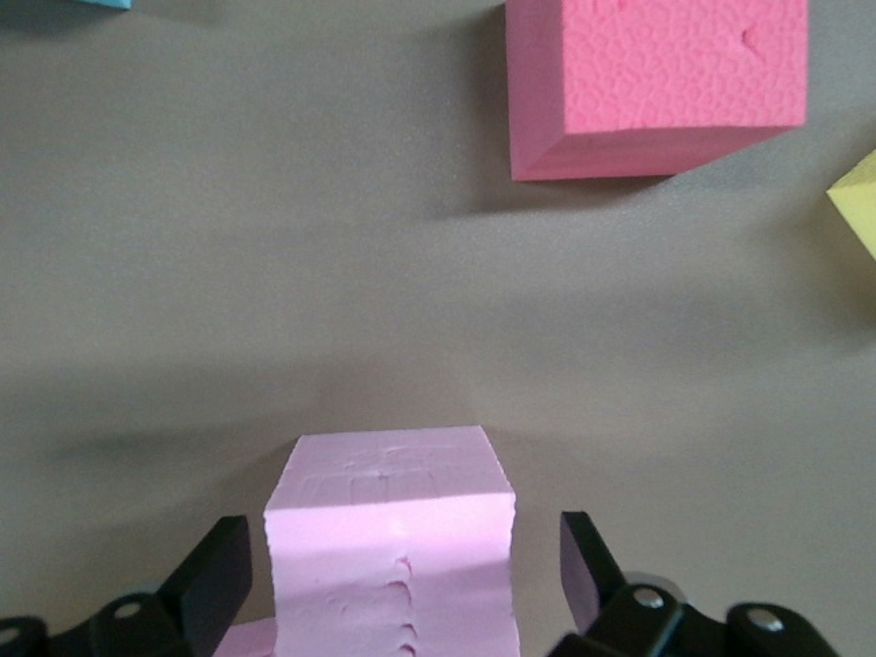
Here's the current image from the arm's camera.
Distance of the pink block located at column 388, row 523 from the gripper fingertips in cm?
4.2
